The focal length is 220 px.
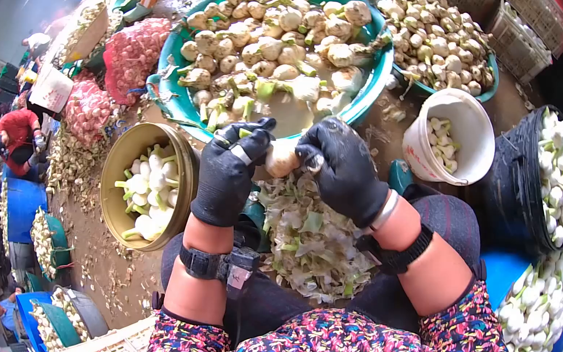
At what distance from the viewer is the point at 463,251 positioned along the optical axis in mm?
218

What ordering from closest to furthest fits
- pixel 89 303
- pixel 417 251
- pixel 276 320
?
pixel 417 251 < pixel 276 320 < pixel 89 303

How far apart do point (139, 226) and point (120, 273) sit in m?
0.616

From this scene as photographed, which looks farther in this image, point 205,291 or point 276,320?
point 276,320

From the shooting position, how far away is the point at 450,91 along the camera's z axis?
0.471 metres

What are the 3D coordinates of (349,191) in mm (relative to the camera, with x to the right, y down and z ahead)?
(66, 15, 208)

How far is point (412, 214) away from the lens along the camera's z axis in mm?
211

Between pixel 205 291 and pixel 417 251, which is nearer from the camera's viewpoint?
pixel 417 251

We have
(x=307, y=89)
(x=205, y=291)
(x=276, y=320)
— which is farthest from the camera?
(x=307, y=89)

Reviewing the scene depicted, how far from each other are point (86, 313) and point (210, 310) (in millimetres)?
1134

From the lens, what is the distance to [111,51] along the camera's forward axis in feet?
2.446

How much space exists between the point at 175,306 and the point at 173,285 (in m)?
0.029

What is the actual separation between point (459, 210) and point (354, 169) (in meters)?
0.205

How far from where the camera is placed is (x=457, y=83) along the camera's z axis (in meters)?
0.515

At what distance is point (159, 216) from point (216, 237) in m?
0.342

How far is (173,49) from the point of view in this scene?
1.555 ft

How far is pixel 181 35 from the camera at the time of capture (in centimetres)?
48.4

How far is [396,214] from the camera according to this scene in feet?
0.693

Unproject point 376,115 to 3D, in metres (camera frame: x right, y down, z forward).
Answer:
(0.331, -0.210, 0.713)

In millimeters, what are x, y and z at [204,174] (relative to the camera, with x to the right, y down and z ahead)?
(-90, -2, 250)

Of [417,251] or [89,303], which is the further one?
[89,303]

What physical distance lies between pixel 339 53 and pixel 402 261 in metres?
0.377

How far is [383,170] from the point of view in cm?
68.7
